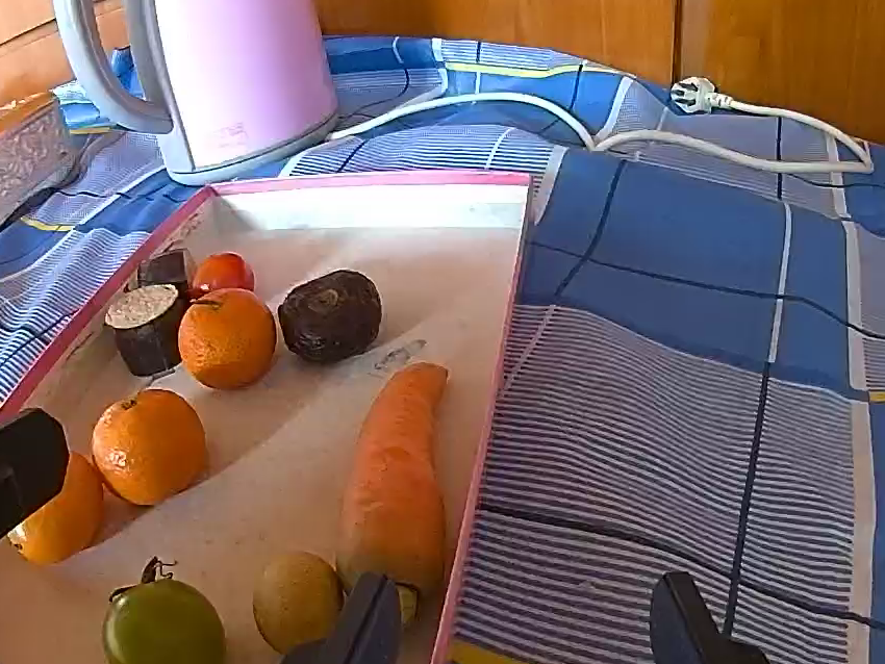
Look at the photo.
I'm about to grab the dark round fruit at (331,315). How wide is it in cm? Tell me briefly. 4 cm, roughly.
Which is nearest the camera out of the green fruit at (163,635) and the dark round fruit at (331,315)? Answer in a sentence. The green fruit is closer to the camera.
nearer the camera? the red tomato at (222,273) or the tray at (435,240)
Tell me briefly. the red tomato
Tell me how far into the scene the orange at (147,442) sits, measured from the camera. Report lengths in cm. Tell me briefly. Around 18 cm.
